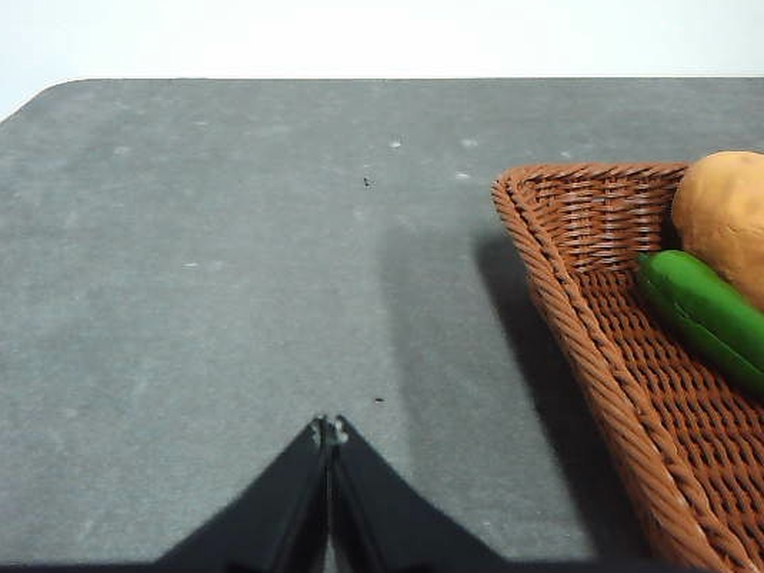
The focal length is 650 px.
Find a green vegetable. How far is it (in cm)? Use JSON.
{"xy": [713, 317], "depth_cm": 29.8}
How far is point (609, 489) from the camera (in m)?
0.26
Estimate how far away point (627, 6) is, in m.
0.69
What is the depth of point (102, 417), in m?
0.29
